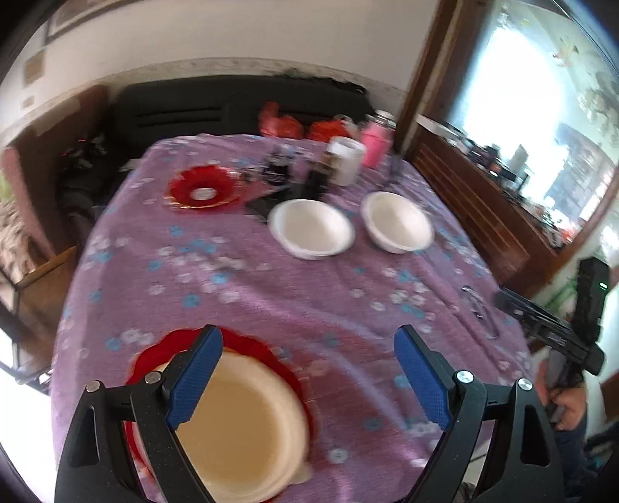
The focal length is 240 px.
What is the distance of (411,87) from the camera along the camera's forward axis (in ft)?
4.25

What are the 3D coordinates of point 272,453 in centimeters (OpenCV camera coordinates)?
(-3.4, 18.2, 16.8)

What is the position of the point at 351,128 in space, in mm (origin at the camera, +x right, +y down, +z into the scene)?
(258, -799, 1261)

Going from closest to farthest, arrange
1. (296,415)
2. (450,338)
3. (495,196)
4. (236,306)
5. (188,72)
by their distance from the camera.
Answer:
(296,415)
(236,306)
(450,338)
(495,196)
(188,72)

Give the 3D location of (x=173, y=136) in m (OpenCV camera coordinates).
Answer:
(-0.846, -0.776, 1.159)

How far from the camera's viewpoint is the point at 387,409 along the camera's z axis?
0.25m

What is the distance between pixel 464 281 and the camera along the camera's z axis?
0.46 m

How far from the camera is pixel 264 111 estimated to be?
43.59 inches

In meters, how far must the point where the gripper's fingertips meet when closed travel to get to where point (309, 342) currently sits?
0.19

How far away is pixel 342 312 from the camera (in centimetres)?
34.6

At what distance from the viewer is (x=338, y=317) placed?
33.9 cm

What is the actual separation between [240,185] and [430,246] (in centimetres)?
44.4

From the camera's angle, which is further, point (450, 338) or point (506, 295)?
point (450, 338)

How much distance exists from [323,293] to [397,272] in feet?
0.51

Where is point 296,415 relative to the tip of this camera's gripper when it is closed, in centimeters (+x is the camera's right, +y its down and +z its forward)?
(-1.0, 9.9, 4.4)

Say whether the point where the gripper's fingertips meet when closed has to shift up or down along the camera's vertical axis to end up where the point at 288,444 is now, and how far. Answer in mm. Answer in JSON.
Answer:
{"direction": "down", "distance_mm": 130}

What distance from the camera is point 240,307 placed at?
31.5 cm

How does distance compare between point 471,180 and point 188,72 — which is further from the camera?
point 188,72

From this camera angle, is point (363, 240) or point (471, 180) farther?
point (471, 180)

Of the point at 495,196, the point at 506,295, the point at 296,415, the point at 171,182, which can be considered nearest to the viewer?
the point at 296,415

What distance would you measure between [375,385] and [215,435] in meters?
0.21

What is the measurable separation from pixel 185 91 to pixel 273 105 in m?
0.62

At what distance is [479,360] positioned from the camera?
0.33 metres

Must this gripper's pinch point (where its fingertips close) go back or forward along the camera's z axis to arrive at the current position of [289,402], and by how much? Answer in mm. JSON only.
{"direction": "forward", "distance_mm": 50}

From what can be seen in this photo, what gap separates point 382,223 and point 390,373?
30.6cm

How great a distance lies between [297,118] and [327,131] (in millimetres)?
338

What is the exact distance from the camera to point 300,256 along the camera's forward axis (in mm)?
390
